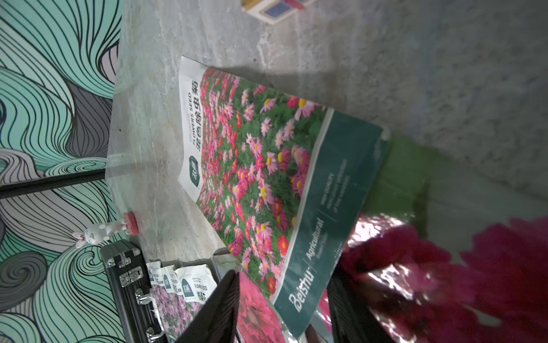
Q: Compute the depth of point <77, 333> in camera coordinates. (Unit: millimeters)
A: Approx. 571mm.
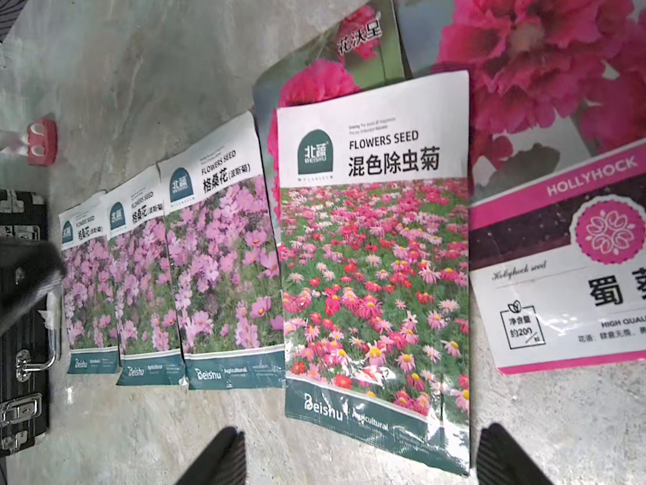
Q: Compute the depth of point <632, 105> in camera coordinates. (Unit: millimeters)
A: Approx. 128mm.
